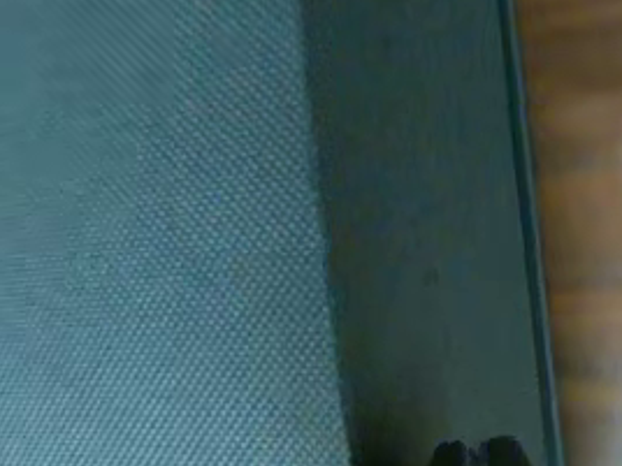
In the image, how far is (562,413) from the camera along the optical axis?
0.512 ft

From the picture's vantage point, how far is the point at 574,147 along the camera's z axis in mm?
148

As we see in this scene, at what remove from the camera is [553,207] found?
0.152 meters

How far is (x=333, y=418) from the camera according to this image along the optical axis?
0.089 metres

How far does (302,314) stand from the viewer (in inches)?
3.62

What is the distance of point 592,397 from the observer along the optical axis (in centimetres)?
15.3

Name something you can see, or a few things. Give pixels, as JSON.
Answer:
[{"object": "side wall", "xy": [428, 226]}]

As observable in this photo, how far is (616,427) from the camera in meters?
0.151

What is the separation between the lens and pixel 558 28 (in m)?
0.147
